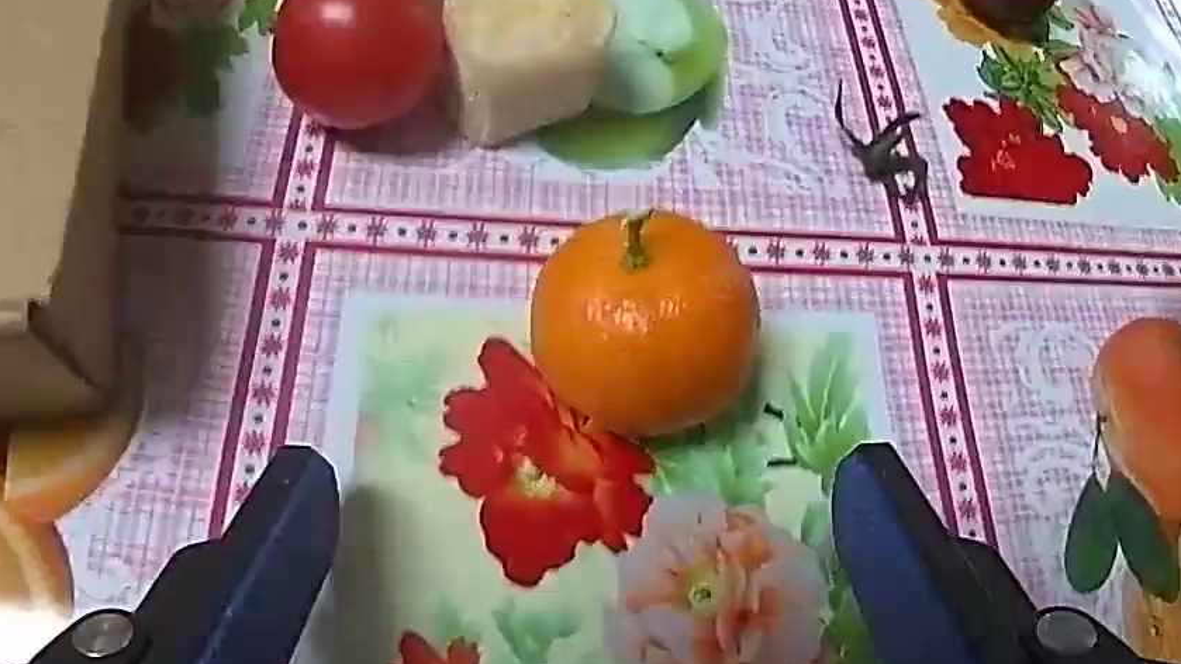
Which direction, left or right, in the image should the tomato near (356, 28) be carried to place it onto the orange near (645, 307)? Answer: Right.
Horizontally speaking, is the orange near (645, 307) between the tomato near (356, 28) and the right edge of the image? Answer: Yes.
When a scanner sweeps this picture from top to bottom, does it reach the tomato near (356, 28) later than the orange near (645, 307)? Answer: No.
